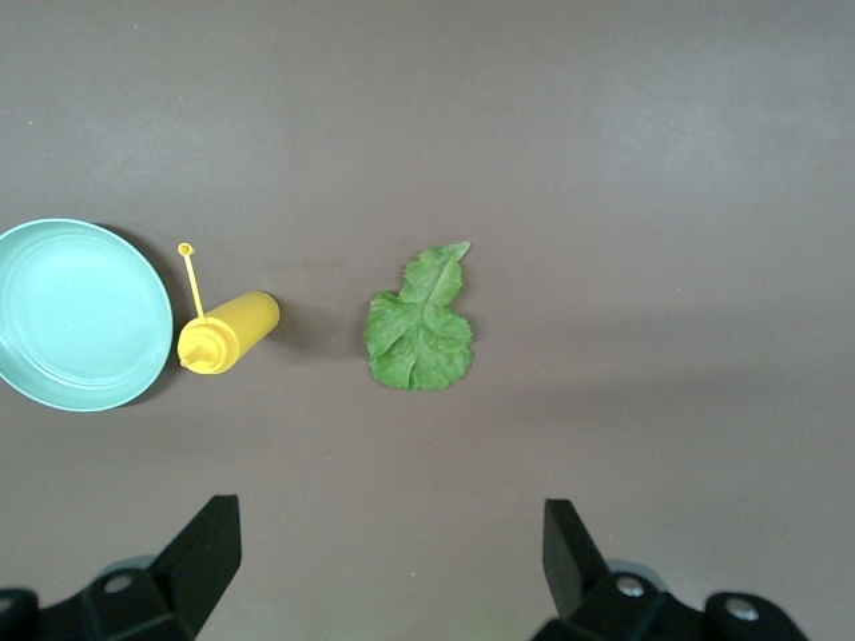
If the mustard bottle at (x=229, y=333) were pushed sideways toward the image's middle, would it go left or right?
right
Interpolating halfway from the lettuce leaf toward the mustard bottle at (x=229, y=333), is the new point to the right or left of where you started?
left
